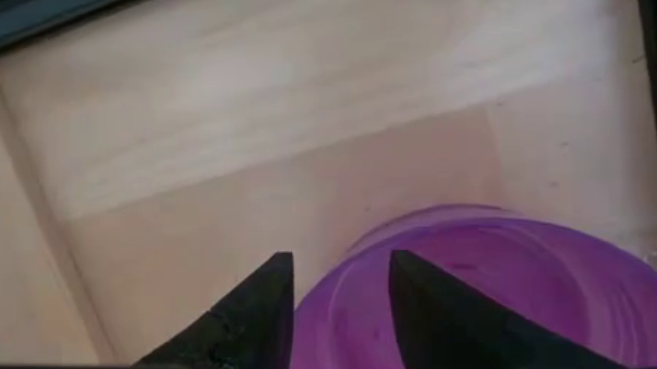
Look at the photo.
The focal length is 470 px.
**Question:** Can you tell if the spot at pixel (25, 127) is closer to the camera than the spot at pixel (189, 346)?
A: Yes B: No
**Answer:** B: No

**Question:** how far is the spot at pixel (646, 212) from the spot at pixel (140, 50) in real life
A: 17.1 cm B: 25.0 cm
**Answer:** A: 17.1 cm

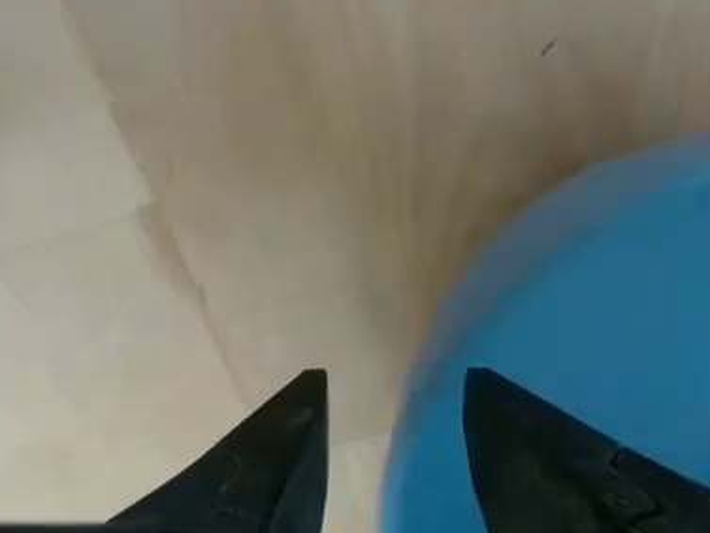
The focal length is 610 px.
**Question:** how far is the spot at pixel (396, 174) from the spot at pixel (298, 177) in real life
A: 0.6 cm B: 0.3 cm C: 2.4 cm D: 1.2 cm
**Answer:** C: 2.4 cm

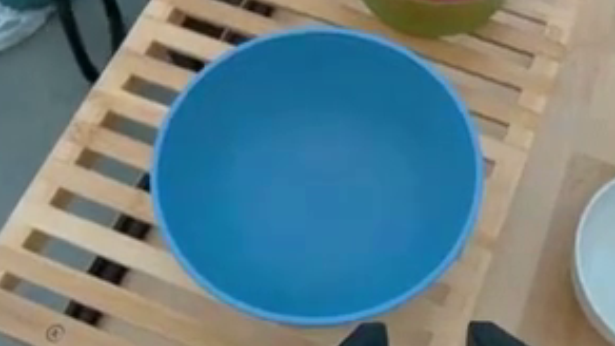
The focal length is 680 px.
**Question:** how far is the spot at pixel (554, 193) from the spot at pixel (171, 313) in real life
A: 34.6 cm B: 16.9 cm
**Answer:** A: 34.6 cm

